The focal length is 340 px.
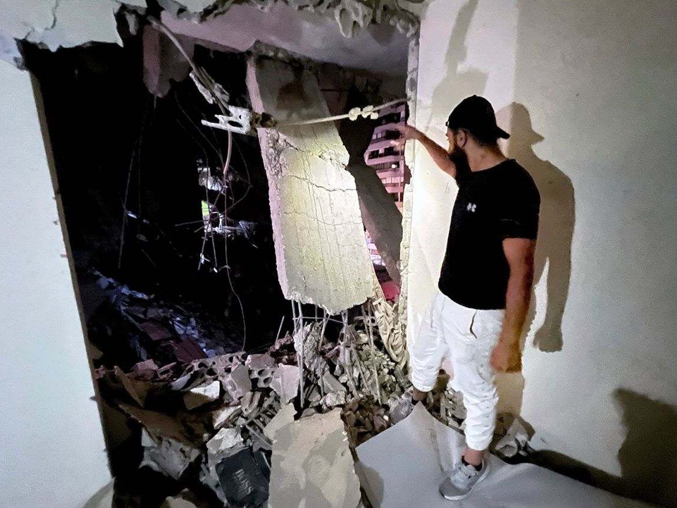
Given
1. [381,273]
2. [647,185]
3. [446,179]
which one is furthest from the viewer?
[381,273]

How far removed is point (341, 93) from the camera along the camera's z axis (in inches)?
90.1

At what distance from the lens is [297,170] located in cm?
178

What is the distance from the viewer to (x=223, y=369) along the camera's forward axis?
2145 millimetres

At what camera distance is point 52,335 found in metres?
1.23

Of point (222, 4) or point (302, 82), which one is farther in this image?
point (302, 82)

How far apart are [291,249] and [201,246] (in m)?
2.99

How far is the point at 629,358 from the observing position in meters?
1.27

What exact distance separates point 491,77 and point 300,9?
85cm

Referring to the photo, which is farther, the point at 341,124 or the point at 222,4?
the point at 341,124

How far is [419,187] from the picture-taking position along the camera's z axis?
72.7 inches

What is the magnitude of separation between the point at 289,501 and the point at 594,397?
53.8 inches

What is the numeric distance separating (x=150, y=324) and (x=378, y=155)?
130 inches

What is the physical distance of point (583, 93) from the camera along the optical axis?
120 centimetres

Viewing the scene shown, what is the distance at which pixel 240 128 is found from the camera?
62.7 inches

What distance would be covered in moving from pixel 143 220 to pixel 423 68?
11.4ft

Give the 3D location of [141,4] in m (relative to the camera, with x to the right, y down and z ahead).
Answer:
(-0.66, -0.84, 1.15)

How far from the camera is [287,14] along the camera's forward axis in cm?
143

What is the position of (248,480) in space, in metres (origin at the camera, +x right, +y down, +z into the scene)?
(-0.42, 1.06, 1.59)

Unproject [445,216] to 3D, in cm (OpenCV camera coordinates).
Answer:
(56, -19, 172)

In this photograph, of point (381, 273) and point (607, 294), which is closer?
point (607, 294)

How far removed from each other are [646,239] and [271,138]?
163cm

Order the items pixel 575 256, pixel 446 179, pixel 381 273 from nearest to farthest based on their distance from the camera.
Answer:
pixel 575 256
pixel 446 179
pixel 381 273
